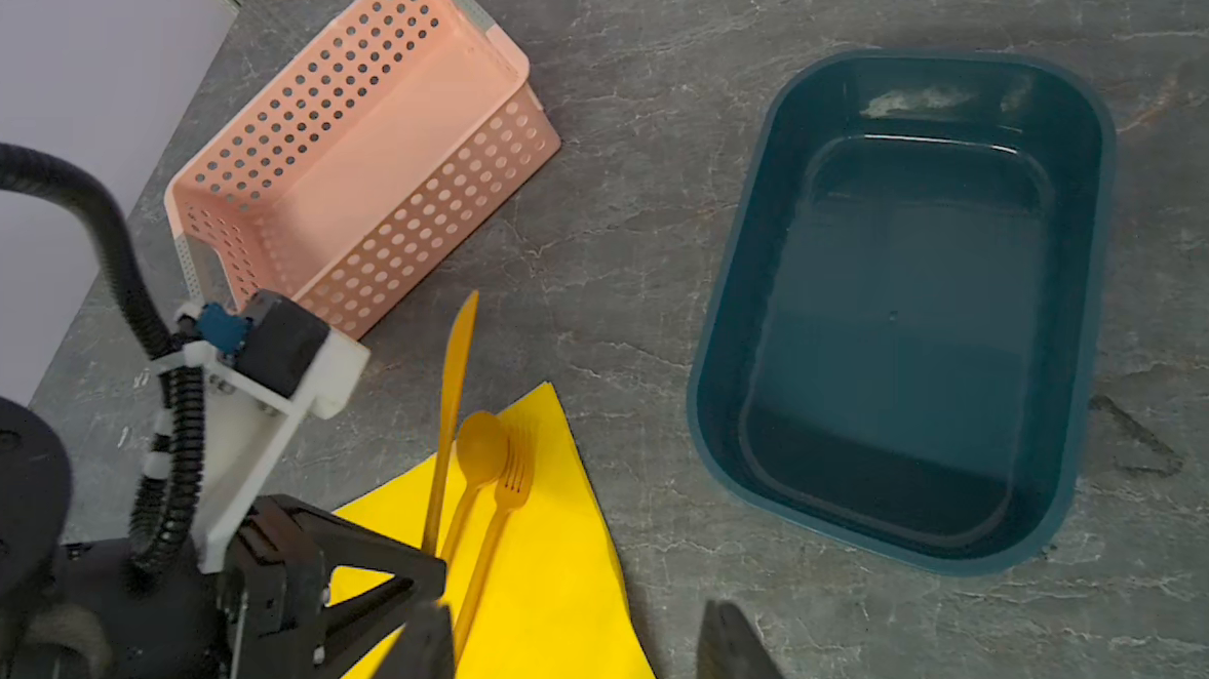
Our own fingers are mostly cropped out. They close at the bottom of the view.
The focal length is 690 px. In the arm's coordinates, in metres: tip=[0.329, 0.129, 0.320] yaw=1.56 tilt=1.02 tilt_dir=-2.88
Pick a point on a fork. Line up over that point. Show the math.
Fork: at (516, 483)
Going straight down, the gripper lands at: (812, 645)
Offset right in the image ≈ -0.166 m
Offset up in the image ≈ 0.087 m
Image right, in the arm's axes = (cos(yaw), sin(yaw)) = (cos(1.56), sin(1.56)) = (0.011, 1.000)
Image up, in the arm's axes = (-sin(yaw), cos(yaw)) = (-1.000, 0.011)
Move = offset right * image right + offset up * image up = -0.166 * (0.011, 1.000) + 0.087 * (-1.000, 0.011) = (-0.089, -0.165) m
New position = tip + move = (0.329, 0.129) + (-0.089, -0.165) = (0.240, -0.036) m
Distance to move = sqrt((-0.089)^2 + (-0.165)^2) = 0.187 m
Lined up already (within 0.02 m)? 0.187 >= 0.02, so no
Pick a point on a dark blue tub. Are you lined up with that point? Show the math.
Dark blue tub: at (893, 363)
Going straight down, the gripper lands at: (812, 645)
Offset right in the image ≈ 0.065 m
Offset up in the image ≈ 0.128 m
Image right, in the arm's axes = (cos(yaw), sin(yaw)) = (cos(1.56), sin(1.56)) = (0.011, 1.000)
Image up, in the arm's axes = (-sin(yaw), cos(yaw)) = (-1.000, 0.011)
Move = offset right * image right + offset up * image up = 0.065 * (0.011, 1.000) + 0.128 * (-1.000, 0.011) = (-0.127, 0.066) m
New position = tip + move = (0.329, 0.129) + (-0.127, 0.066) = (0.202, 0.195) m
Distance to move = sqrt((-0.127)^2 + 0.066^2) = 0.143 m
Lined up (within 0.02 m)? 0.143 >= 0.02, so no
